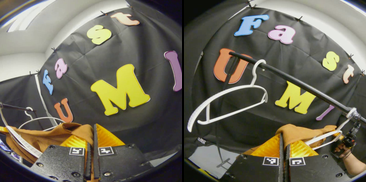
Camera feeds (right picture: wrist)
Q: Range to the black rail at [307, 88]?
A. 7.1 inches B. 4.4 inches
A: A
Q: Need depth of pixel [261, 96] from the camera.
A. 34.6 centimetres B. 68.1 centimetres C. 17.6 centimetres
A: B
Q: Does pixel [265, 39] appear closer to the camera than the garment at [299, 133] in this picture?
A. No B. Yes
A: A
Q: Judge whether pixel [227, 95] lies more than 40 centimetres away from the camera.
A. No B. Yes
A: B
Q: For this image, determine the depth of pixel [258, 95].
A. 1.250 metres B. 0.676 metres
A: B
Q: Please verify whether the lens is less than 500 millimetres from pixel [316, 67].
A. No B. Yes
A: A
